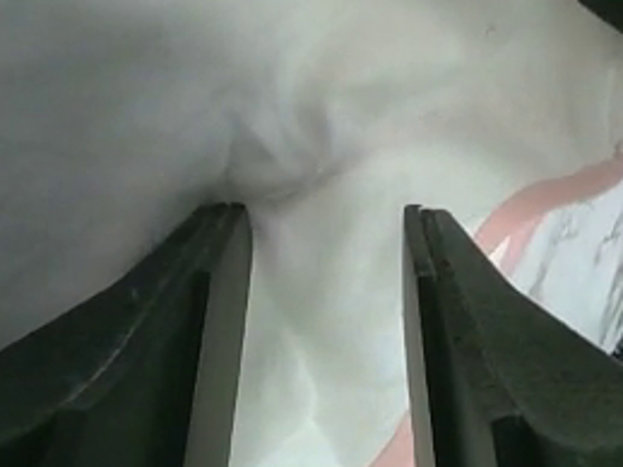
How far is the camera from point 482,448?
0.255 feet

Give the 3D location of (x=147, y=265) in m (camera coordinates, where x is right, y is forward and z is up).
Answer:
(-0.020, 0.117, -0.004)

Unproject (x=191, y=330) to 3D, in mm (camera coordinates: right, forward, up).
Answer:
(-15, 120, -12)

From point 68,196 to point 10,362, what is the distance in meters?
0.043

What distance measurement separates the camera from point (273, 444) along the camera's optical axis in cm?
18.8

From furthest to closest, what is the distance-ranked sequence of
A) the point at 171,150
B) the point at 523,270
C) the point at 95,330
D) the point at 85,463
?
1. the point at 523,270
2. the point at 171,150
3. the point at 95,330
4. the point at 85,463

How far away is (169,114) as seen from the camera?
0.138 metres

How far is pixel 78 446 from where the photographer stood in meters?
0.074

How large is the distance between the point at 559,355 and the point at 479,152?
11.1cm

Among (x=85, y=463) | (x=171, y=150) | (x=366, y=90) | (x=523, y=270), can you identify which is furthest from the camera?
(x=523, y=270)

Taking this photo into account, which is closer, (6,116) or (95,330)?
(95,330)

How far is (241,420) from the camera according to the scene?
177mm

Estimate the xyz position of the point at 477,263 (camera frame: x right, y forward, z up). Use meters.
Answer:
(0.020, 0.114, -0.003)

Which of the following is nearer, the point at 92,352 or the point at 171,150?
the point at 92,352

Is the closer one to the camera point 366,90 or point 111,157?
point 111,157

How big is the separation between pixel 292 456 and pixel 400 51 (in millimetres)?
84

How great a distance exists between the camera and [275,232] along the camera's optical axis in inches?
6.64

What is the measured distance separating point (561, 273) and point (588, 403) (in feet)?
0.786

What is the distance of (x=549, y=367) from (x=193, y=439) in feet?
0.179

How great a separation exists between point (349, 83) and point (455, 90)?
23mm

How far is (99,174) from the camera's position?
0.131m

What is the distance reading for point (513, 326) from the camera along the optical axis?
9.5 cm

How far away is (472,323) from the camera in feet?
0.315
